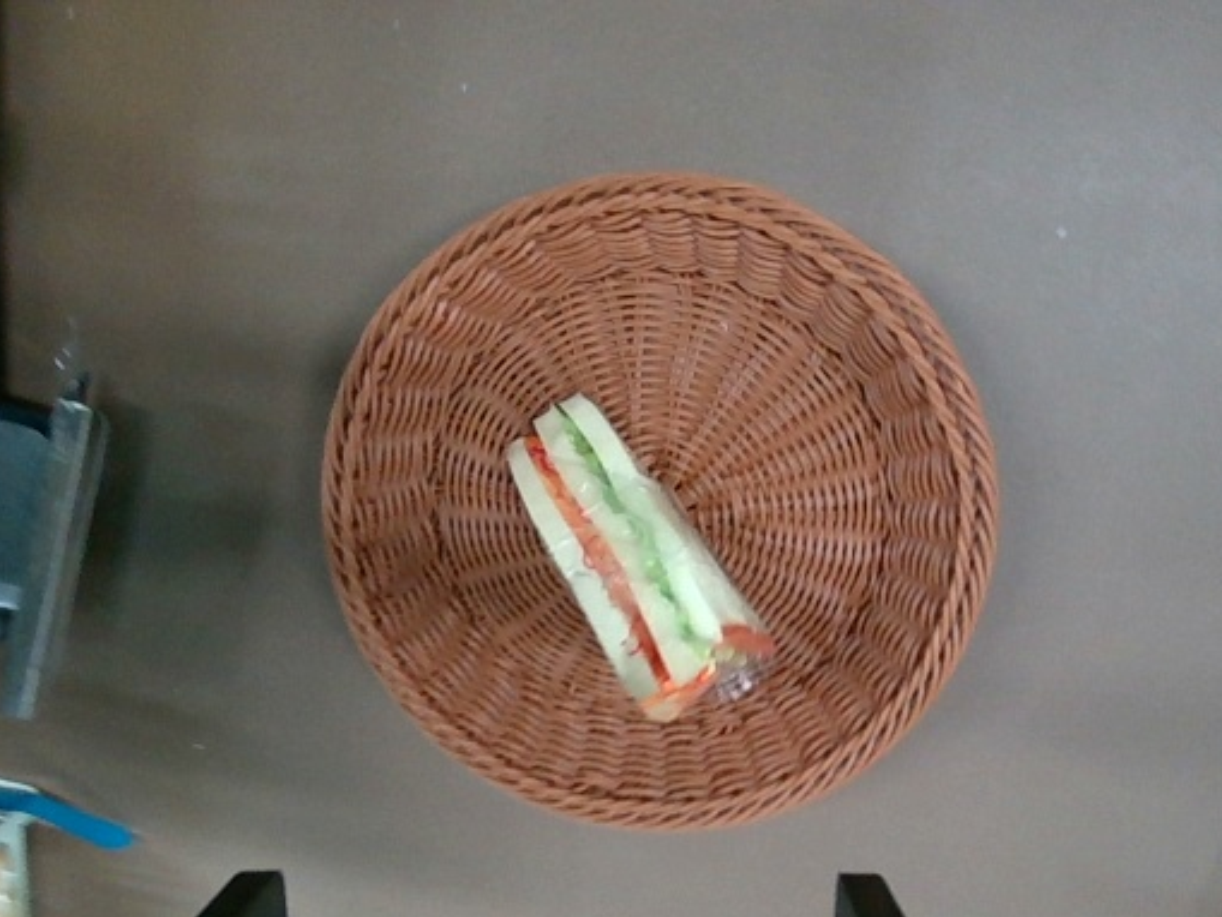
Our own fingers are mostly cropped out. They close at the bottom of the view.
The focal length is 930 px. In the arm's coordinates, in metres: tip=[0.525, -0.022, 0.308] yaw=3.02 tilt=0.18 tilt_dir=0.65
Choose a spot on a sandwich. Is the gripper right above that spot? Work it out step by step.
Sandwich: pixel (632, 586)
Going straight down, the gripper lands at: (672, 571)
Error right in the picture ≈ -0.015 m
Error up in the picture ≈ -0.005 m
Picture right, in the arm's axes = (cos(yaw), sin(yaw)) = (cos(3.02), sin(3.02)) = (-0.993, 0.121)
Picture up, in the arm's axes = (-sin(yaw), cos(yaw)) = (-0.121, -0.993)
Move = error right × picture right + error up × picture up = -0.015 × (-0.993, 0.121) + (-0.005) × (-0.121, -0.993) = (0.015, 0.003) m
Target = tip + move = (0.525, -0.022) + (0.015, 0.003) = (0.540, -0.019) m
Length of the move = √(0.015² + 0.003²) = 0.015 m
Lined up (within 0.02 m)? 0.015 < 0.02, so yes
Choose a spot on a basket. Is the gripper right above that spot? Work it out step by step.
Basket: pixel (872, 430)
Going straight down, the gripper lands at: (672, 571)
Error right in the picture ≈ 0.083 m
Error up in the picture ≈ 0.043 m
Picture right, in the arm's axes = (cos(yaw), sin(yaw)) = (cos(3.02), sin(3.02)) = (-0.993, 0.121)
Picture up, in the arm's axes = (-sin(yaw), cos(yaw)) = (-0.121, -0.993)
Move = error right × picture right + error up × picture up = 0.083 × (-0.993, 0.121) + 0.043 × (-0.121, -0.993) = (-0.088, -0.033) m
Target = tip + move = (0.525, -0.022) + (-0.088, -0.033) = (0.437, -0.055) m
Length of the move = √((-0.088)² + (-0.033)²) = 0.094 m
Lined up (within 0.02 m)? 0.094 ≥ 0.02, so no
